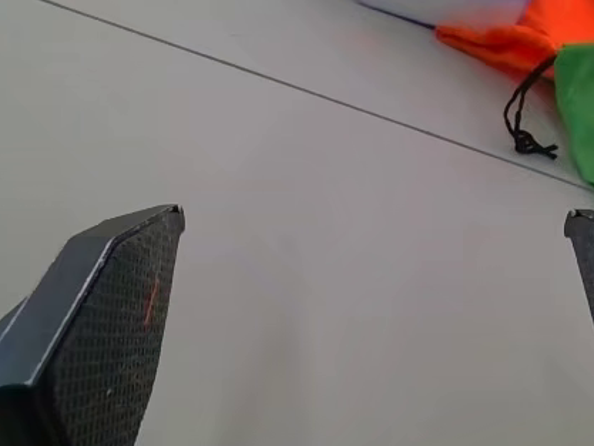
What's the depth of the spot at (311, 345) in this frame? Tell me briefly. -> Around 172 mm.
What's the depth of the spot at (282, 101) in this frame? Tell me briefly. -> Around 263 mm.
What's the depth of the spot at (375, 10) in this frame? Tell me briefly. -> Around 373 mm.
